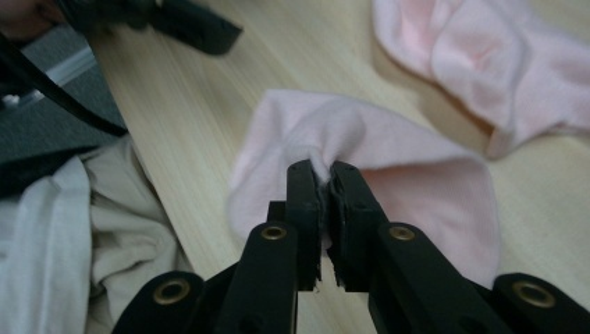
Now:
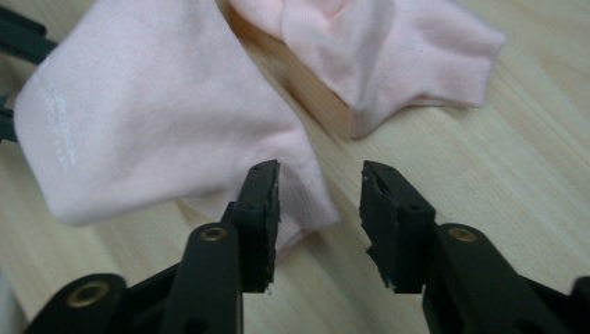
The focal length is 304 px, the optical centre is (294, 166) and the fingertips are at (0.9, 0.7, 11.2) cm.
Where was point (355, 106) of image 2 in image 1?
[505, 129]
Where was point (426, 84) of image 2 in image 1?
[563, 115]
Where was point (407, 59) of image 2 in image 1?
[544, 93]
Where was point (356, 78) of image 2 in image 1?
[508, 106]
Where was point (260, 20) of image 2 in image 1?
[408, 61]
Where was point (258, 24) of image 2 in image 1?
[406, 64]
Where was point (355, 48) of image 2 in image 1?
[508, 81]
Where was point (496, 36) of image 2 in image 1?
out of view
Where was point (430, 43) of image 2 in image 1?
[567, 81]
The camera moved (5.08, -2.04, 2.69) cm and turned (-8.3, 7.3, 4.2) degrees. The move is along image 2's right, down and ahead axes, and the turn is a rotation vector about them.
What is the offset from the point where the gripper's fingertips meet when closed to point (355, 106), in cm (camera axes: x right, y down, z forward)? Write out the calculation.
In image 1: (505, 129)
Lens distortion: small
Corrected for the turn = (505, 129) rotated by (8.3, -7.3, -4.2) degrees = (453, 74)
Shift in x = 453 - 355 = 98 px
Pixels from centre = 453 - 294 = 159 px
Depth = (focal length × move right - pixels from centre × move ahead) / shift = (304 × 5.08 - 159 × 2.69) / 98 = (1544.32 - 427.71) / 98 = 1116.61 / 98 = 11.4 cm
Right of the camera = (x - centre x) × depth / focal length = (355 - 294) × 11.4 / 304 = 2.3 cm
Down from the camera = (y - centre y) × depth / focal length = (106 - 166) × 11.4 / 304 = -2.2 cm
From the fingertips = (right, down, depth) - fingertips = (2.3, -2.2, 11.4) - (0.9, 0.7, 11.2) = (1.4, -2.9, 0.2) cm
Between the fingers? no
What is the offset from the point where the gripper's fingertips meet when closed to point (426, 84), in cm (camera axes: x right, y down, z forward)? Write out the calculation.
In image 1: (563, 115)
Lens distortion: small
Corrected for the turn = (563, 115) rotated by (8.3, -7.3, -4.2) degrees = (503, 58)
Shift in x = 503 - 426 = 77 px
Pixels from centre = 503 - 294 = 209 px
Depth = (focal length × move right - pixels from centre × move ahead) / shift = (304 × 5.08 - 209 × 2.69) / 77 = (1544.32 - 562.21) / 77 = 982.11 / 77 = 12.8 cm
Right of the camera = (x - centre x) × depth / focal length = (426 - 294) × 12.8 / 304 = 5.6 cm
Down from the camera = (y - centre y) × depth / focal length = (84 - 166) × 12.8 / 304 = -3.5 cm
From the fingertips = (right, down, depth) - fingertips = (5.6, -3.5, 12.8) - (0.9, 0.7, 11.2) = (4.7, -4.2, 1.6) cm
Between the fingers? no
